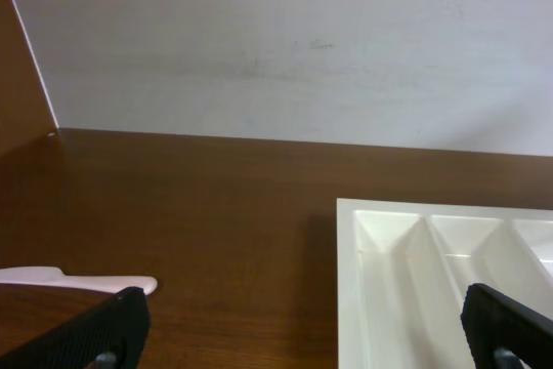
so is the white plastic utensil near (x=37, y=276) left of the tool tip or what yes
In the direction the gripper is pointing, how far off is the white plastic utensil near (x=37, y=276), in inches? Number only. 7.0
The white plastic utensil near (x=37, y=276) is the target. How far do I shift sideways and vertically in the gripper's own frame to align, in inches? 10.4 to the left and 5.8 down
